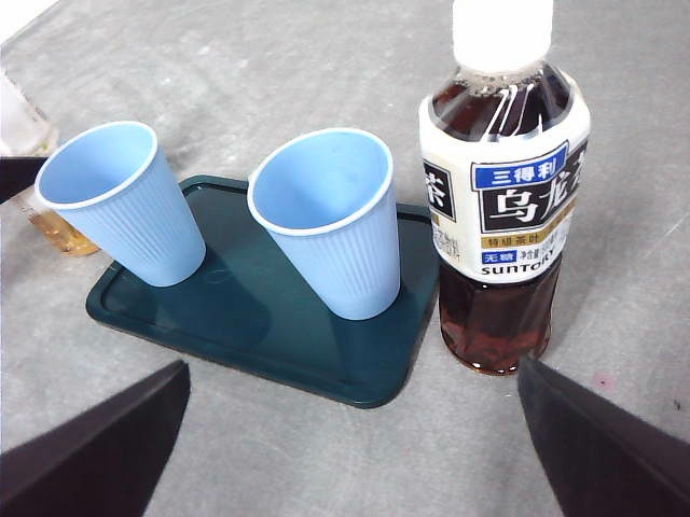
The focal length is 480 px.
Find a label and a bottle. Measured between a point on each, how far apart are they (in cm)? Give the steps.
Label: at (501, 196), depth: about 17.5 cm
Bottle: at (504, 131), depth: about 16.3 cm
Gap across the image: about 2.0 cm
Depth gap = 17.5 - 16.3 = 1.2 cm
Straight-line distance = sqrt(gap across the image^2 + depth gap^2) = sqrt(2.0^2 + 1.2^2) = 2.3 cm
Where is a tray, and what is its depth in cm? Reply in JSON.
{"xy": [245, 312], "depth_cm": 35.5}
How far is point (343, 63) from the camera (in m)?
0.541
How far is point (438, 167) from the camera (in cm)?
18.1
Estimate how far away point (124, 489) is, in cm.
9.4
